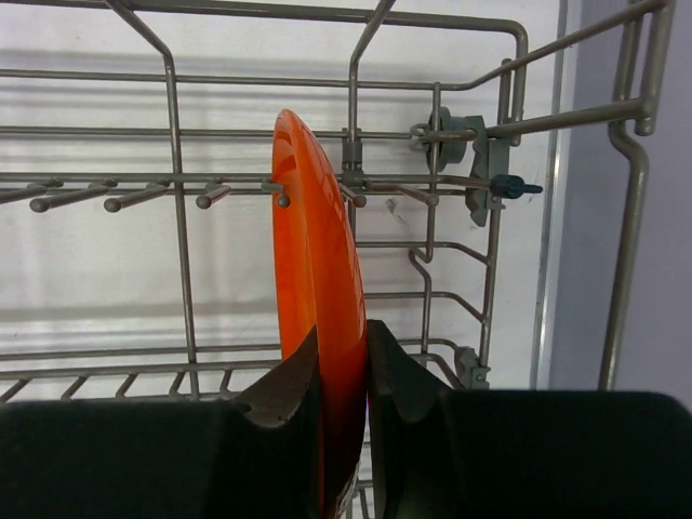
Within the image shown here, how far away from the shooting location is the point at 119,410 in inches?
1.34

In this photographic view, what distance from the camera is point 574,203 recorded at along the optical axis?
0.916 ft

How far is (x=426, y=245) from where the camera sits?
242mm

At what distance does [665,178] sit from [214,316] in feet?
0.88

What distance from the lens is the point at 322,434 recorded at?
9.2cm

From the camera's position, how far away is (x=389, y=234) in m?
0.27

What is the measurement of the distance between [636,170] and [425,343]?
0.17 metres

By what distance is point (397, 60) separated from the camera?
24.5 centimetres

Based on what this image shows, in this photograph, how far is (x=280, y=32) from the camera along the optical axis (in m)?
0.23

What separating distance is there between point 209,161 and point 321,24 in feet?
0.33

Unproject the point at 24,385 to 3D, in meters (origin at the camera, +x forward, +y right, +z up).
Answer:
(0.244, -0.190, -0.071)

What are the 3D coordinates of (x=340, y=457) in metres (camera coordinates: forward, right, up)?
(0.093, -0.002, -0.043)

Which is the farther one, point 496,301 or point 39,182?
point 496,301

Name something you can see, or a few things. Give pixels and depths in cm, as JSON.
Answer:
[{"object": "small orange-red plate", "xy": [315, 249], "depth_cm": 9.6}]

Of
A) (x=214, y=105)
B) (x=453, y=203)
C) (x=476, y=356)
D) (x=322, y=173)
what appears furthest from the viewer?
(x=453, y=203)

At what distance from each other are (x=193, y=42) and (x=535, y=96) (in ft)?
0.67

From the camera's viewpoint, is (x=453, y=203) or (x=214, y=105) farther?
(x=453, y=203)

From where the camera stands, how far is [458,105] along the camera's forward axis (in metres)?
0.26
